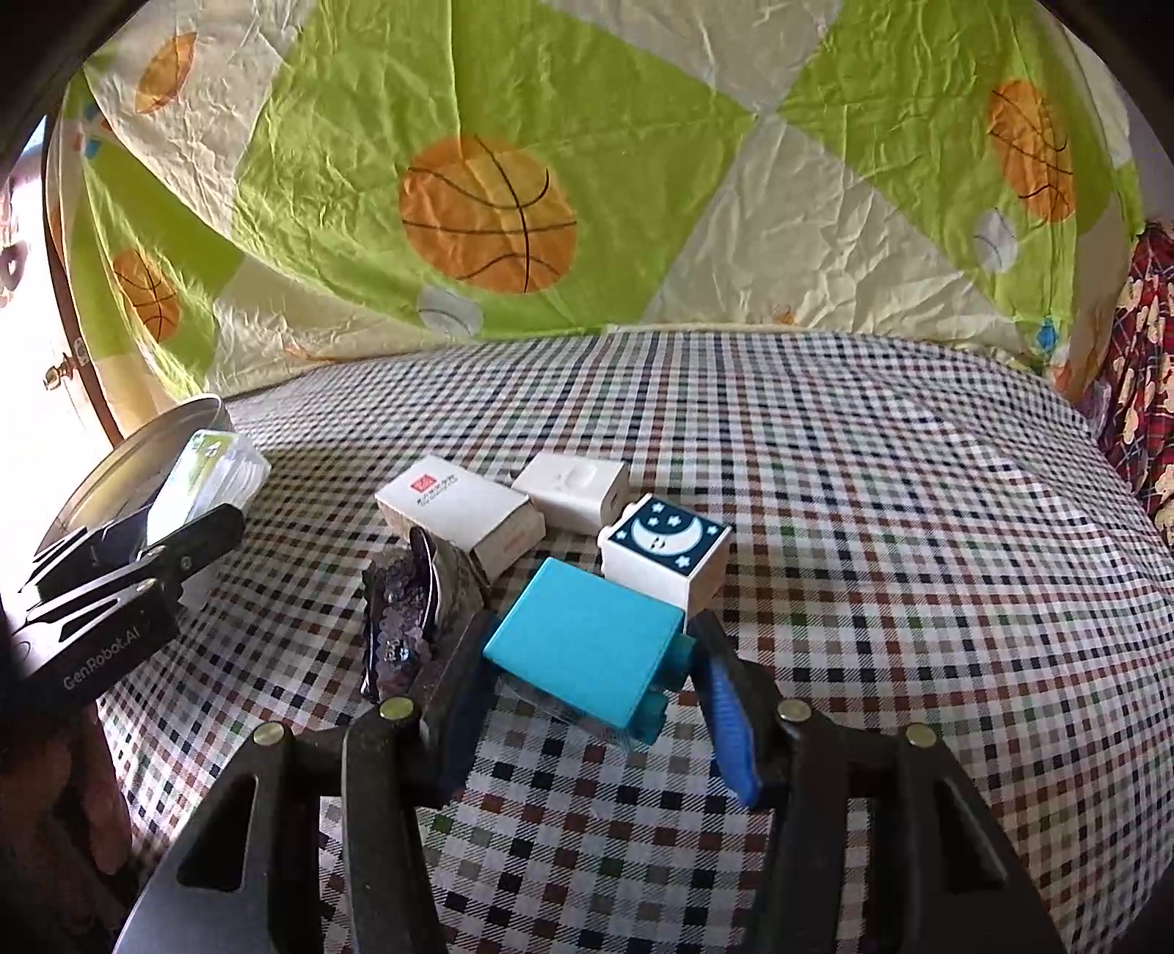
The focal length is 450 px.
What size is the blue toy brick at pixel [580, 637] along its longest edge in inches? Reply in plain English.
Somewhere around 1.7 in.
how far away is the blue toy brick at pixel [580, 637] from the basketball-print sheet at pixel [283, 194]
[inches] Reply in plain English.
Straight line: 18.9 in.
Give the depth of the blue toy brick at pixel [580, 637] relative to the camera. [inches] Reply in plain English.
Approximately 3.8 in.
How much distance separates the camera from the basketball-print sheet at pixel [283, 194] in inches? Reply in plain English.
It's about 11.0 in away.
